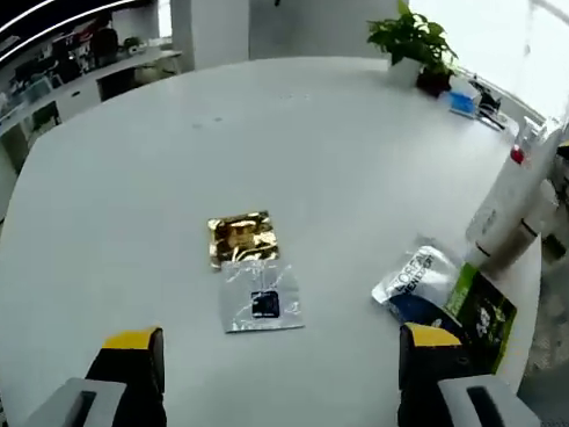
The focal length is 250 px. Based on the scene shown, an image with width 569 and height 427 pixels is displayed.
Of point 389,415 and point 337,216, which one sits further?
point 337,216

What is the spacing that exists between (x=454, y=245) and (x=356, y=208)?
0.13m

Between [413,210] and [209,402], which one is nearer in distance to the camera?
[209,402]

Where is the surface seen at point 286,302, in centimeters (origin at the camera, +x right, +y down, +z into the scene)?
(0.2, 7.0, 18.6)

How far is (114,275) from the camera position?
18.8cm

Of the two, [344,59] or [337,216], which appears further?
[344,59]

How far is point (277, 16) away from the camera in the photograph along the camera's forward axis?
7.618 feet

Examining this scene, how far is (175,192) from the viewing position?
27.6 centimetres

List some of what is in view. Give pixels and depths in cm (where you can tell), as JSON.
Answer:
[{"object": "packet", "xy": [452, 299], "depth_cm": 18.1}, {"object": "round white table", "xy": [170, 171], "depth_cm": 30.7}, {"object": "potted plant", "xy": [415, 43], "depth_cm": 64.3}, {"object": "gold sachet", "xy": [242, 238], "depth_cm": 23.1}, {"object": "clear sachet", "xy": [260, 303]}, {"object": "tube", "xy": [504, 212]}]

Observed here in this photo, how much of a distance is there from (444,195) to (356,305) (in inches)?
9.09

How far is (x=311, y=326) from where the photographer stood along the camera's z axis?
0.564 feet

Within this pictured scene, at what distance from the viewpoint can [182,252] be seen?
8.46 inches

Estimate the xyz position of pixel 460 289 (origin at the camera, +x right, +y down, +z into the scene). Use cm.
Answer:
(17.5, 7.2, 18.8)

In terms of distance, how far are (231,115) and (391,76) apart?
29.28 inches

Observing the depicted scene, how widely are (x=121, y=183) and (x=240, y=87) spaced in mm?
441

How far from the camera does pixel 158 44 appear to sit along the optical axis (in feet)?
10.46

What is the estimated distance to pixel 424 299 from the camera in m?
0.18

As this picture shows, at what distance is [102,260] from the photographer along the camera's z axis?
0.650 feet
